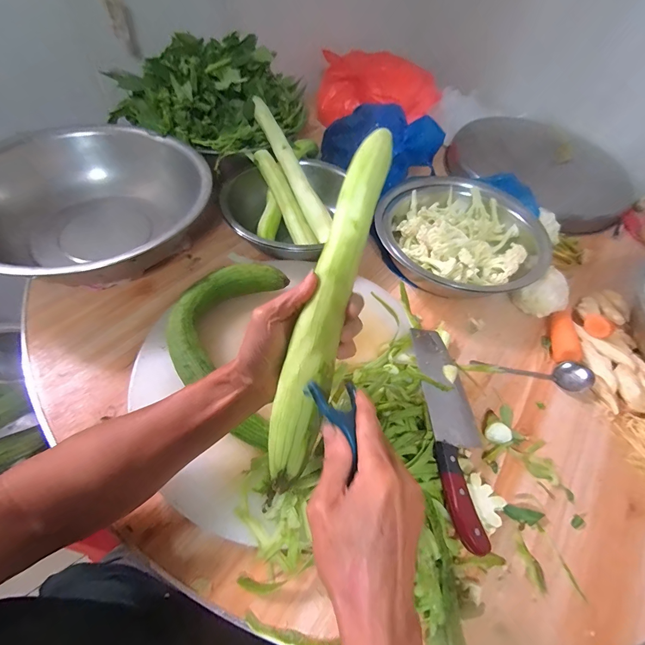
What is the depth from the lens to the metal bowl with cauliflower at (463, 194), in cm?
64.8
